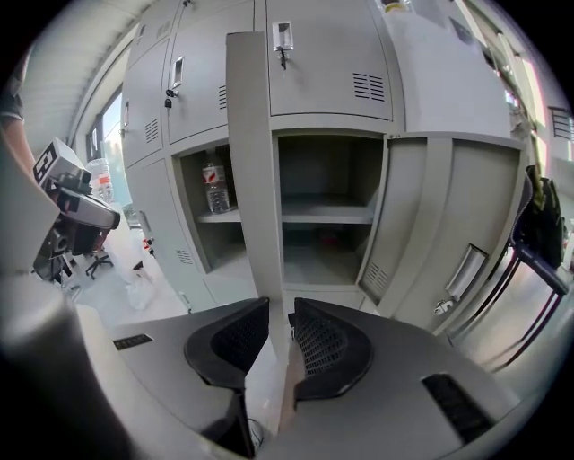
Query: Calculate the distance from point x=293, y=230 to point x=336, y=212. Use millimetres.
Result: 398
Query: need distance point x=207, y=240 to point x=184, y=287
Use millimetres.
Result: 321
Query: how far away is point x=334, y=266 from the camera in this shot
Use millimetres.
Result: 492
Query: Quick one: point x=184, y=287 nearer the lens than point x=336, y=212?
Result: nope
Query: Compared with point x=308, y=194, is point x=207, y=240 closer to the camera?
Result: yep
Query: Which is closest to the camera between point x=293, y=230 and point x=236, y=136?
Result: point x=236, y=136
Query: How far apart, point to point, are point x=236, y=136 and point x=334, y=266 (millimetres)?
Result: 512
